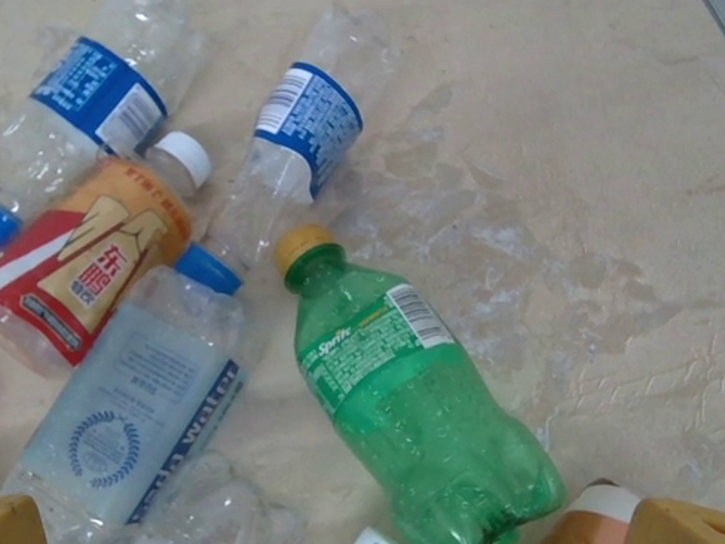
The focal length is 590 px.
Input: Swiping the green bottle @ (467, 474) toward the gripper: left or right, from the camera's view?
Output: Left
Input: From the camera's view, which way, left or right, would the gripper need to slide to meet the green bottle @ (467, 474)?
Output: Right
